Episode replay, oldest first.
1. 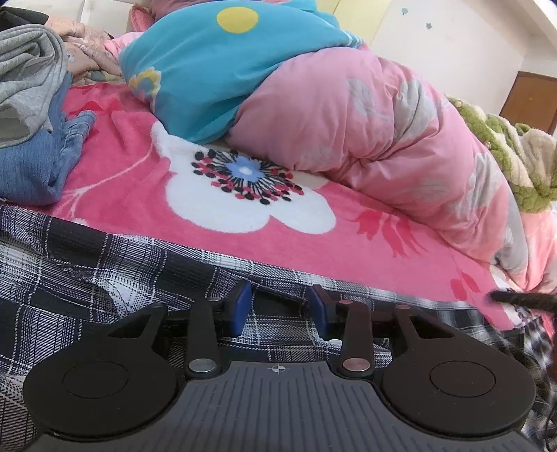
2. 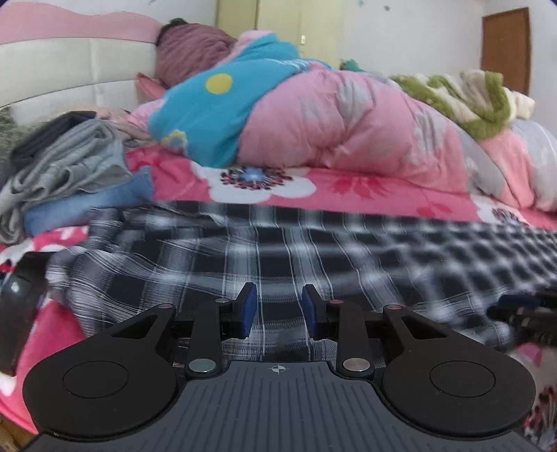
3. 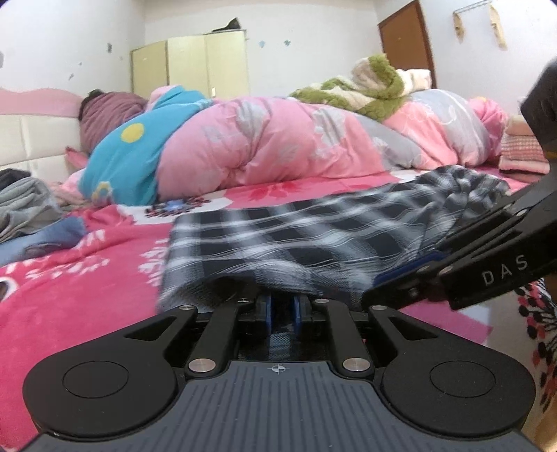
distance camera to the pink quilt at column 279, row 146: 551mm
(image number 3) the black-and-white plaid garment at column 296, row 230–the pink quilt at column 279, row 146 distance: 342mm
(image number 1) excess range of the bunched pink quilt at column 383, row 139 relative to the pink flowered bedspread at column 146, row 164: 90mm
